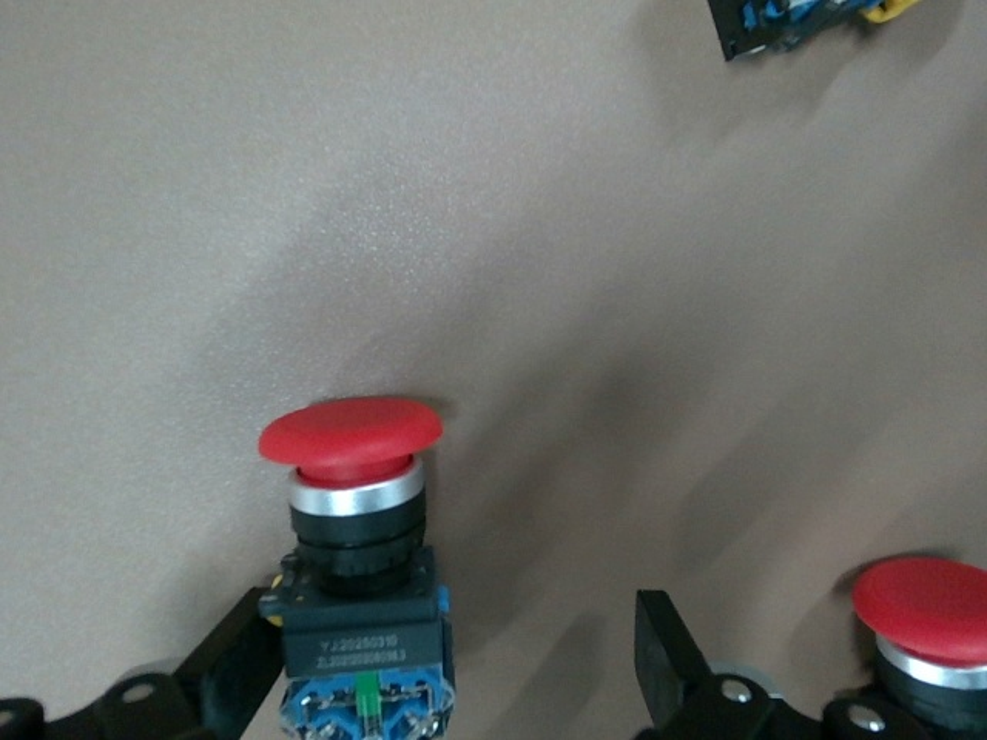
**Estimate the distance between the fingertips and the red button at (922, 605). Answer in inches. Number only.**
5

